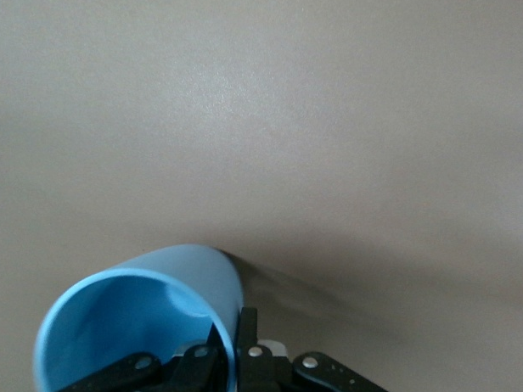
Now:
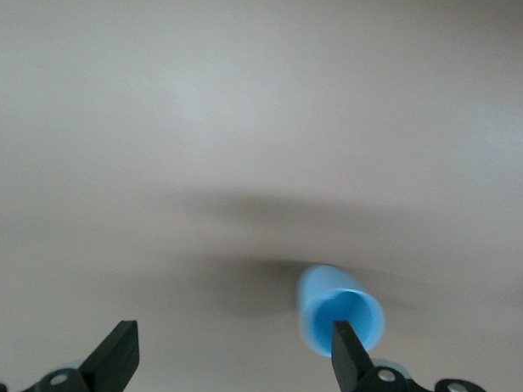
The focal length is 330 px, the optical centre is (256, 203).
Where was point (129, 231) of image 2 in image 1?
out of view
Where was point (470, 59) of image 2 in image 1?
out of view
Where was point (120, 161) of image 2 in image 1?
out of view
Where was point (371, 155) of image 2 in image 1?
[334, 58]
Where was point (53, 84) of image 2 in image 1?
out of view
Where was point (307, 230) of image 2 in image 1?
[186, 182]
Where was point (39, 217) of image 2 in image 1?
out of view
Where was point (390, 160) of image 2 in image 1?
[369, 76]
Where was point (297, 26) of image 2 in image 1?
out of view
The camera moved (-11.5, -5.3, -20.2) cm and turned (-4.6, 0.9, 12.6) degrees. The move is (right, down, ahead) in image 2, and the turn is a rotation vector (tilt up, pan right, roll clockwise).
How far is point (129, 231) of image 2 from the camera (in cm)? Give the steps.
Match in image 1: out of view, so can't triangulate
Estimated depth ~ 41.0 cm
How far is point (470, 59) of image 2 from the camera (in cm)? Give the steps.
Match in image 1: out of view, so can't triangulate
Estimated depth ~ 36.8 cm
